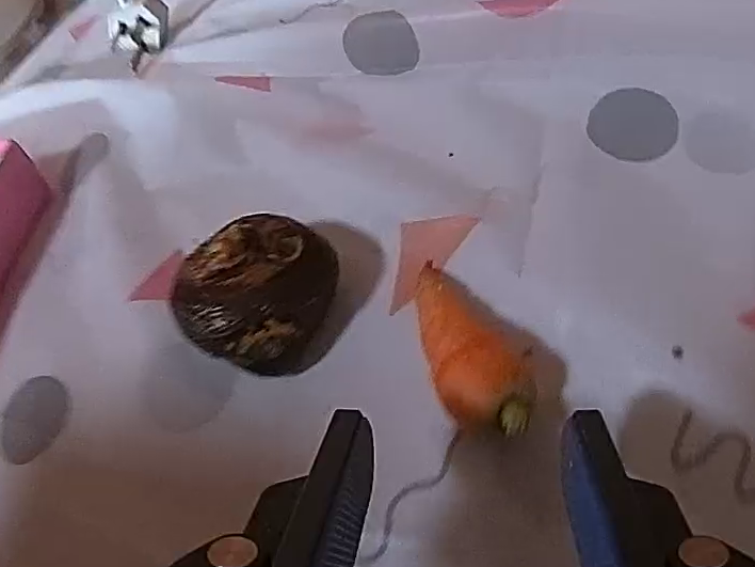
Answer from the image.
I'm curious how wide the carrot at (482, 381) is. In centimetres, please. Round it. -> 2 centimetres
